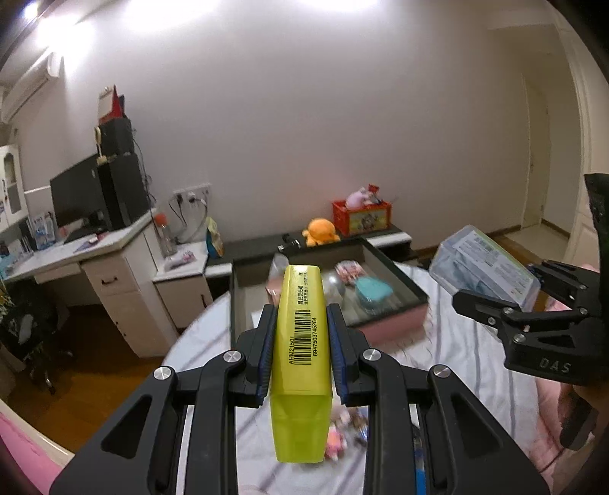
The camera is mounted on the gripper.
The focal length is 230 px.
Question: Where along the depth axis is pixel (334, 143), counting from the camera? Round it. Spell it out.
Answer: fifty-two inches

Question: Report the depth value at the dark-rimmed pink tray. Round it. Spell it out. If something is missing from the image, reply "unknown".
Answer: eleven inches

